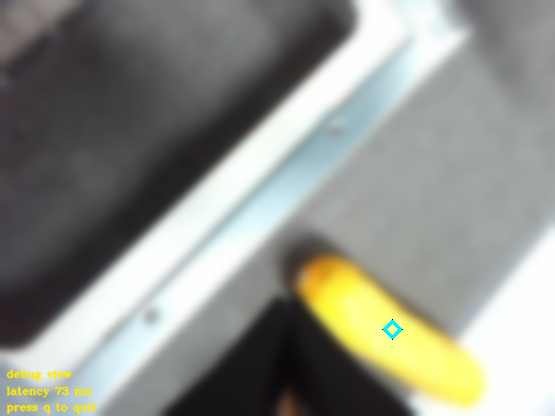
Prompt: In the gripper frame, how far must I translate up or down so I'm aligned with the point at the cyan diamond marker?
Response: down: 9.0 centimeters

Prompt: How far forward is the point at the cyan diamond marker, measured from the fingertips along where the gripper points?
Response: 11.5 centimeters

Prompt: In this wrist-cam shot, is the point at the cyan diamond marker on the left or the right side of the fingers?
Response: right

